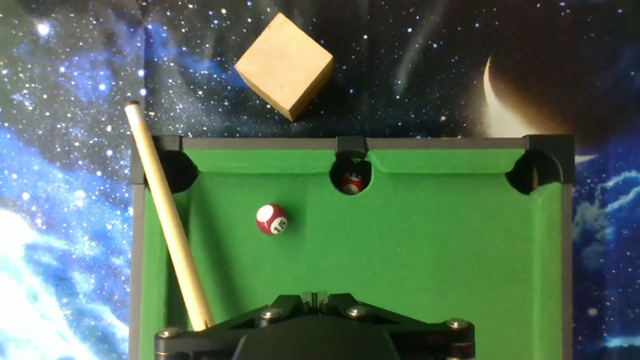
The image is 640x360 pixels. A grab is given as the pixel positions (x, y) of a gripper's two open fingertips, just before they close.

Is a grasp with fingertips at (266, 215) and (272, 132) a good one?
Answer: No

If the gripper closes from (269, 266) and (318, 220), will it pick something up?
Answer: No

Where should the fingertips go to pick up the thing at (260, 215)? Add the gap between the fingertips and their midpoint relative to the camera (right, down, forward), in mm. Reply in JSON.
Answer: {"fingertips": [[256, 194], [290, 243]], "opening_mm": 47, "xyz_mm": [-39, 34, 358]}

